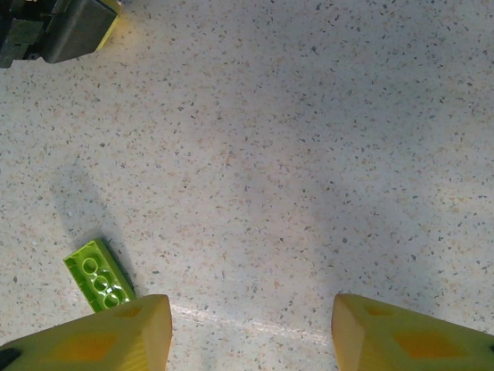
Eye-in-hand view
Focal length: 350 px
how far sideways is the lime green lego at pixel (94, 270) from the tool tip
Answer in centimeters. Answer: Around 11.9 cm to the left.
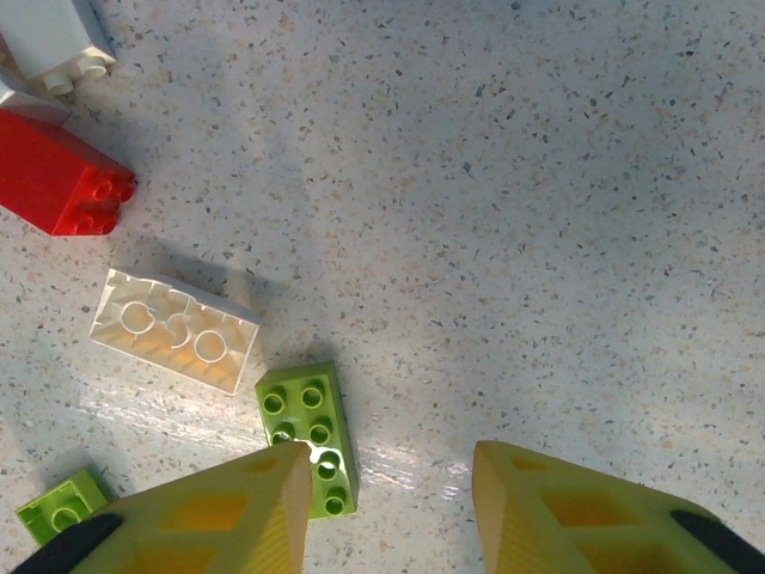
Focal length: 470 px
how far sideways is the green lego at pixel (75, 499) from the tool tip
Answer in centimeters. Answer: Around 14.2 cm to the left.
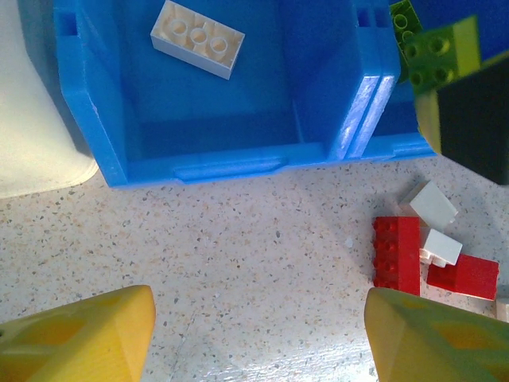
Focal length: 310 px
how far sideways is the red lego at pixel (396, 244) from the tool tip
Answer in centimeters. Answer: Around 10.8 cm to the right.
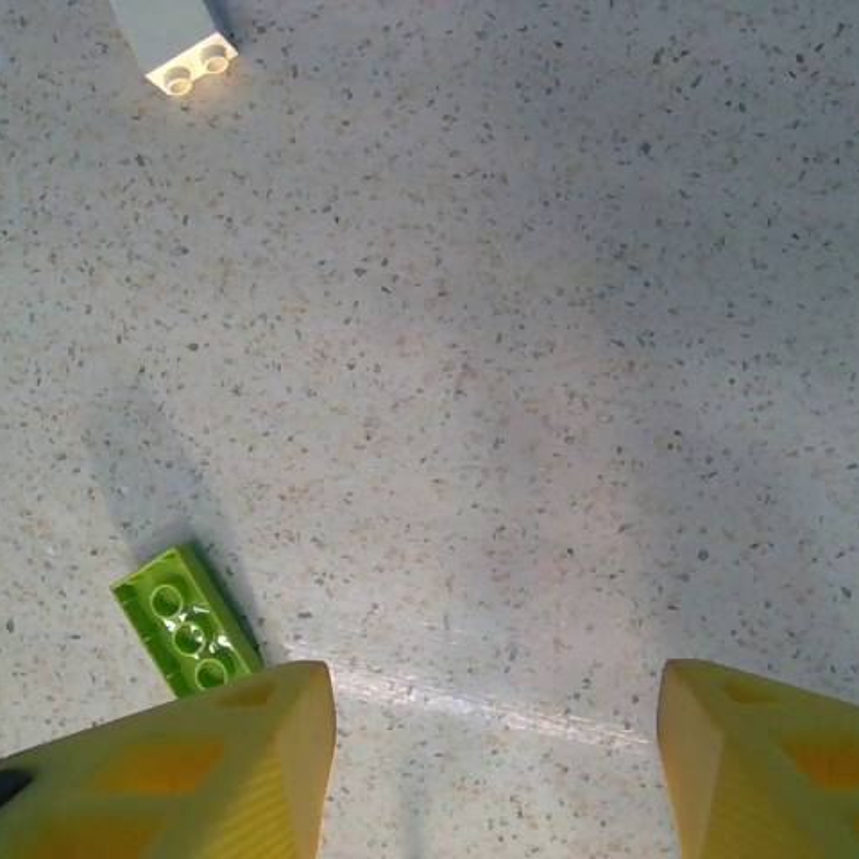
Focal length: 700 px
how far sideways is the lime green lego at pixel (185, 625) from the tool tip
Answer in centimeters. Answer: Around 11.4 cm to the left.
